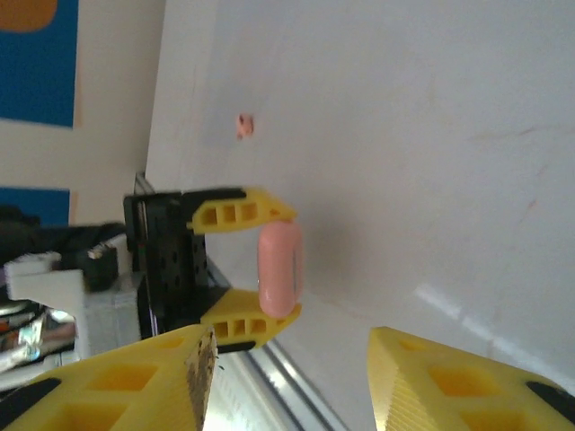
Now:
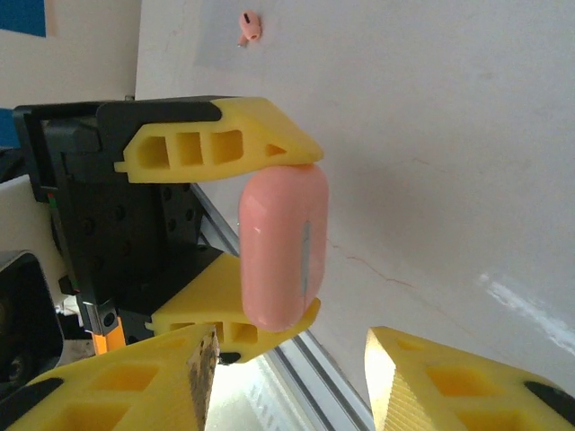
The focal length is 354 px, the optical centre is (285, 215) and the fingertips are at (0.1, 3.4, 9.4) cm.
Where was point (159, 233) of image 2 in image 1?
[190, 276]
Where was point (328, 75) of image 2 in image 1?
[301, 162]
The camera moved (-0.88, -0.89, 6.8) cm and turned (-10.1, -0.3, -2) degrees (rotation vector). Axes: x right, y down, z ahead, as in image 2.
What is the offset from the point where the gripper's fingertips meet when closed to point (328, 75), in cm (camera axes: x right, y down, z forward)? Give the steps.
Same point in image 1: (301, 162)
Lens distortion: small
Without the rotation = (301, 162) rotated by (10.1, 0.3, 2) degrees = (307, 96)
Disparity in x = 307 - 328 = -21 px
Pixels from centre = 307 - 285 = 22 px
Depth = (focal length * move right - pixels from centre * move ahead) / disparity = (354 * (-0.88) - 22 * 6.8) / (-21) = (-311.52 - 149.6) / (-21) = -461.12 / (-21) = 22.0 cm
Right of the camera = (x - centre x) * depth / focal length = (328 - 285) * 22.0 / 354 = 2.7 cm
Down from the camera = (y - centre y) * depth / focal length = (75 - 215) * 22.0 / 354 = -8.7 cm
Offset = (right, down, depth) - fingertips = (2.7, -8.7, 22.0) - (0.1, 3.4, 9.4) = (2.6, -12.1, 12.6) cm
Between the fingers? no
